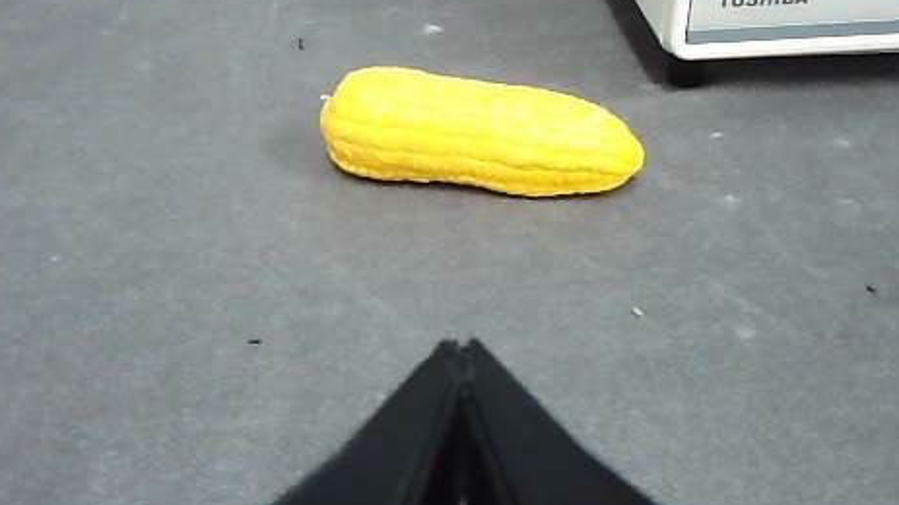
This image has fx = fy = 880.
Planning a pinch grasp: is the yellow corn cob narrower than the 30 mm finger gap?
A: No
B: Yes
A
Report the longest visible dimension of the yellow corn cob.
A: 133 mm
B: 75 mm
A
